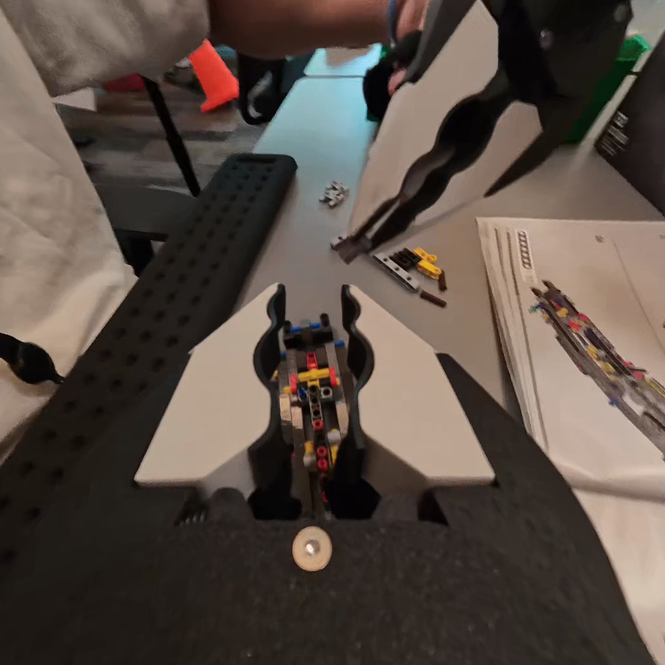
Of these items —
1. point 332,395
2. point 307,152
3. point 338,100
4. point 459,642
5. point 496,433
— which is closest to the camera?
point 459,642

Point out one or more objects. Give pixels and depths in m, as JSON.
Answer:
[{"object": "open instruction booklet", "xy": [605, 354], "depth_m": 0.255}, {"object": "black perforated mat", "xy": [189, 311], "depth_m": 0.277}, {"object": "chassis", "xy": [312, 388], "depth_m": 0.221}]

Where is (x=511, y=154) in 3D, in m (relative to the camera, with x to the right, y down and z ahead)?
(0.085, -0.086, 0.158)

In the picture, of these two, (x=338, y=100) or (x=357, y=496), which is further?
(x=338, y=100)

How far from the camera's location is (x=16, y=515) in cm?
19.2

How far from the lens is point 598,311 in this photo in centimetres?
28.2

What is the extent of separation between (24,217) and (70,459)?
0.20m

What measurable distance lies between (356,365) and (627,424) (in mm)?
214

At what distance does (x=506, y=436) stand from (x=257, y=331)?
7.1 cm

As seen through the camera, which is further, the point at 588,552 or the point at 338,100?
the point at 338,100

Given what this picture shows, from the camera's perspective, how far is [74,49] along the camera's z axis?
10.38 inches

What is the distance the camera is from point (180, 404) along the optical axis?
78mm

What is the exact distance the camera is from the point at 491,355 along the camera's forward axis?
0.27 m

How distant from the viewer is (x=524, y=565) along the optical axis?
54 mm

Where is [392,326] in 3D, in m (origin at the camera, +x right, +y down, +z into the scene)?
(0.019, -0.002, 0.107)

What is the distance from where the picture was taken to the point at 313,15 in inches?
9.95

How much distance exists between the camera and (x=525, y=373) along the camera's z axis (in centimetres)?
24.4
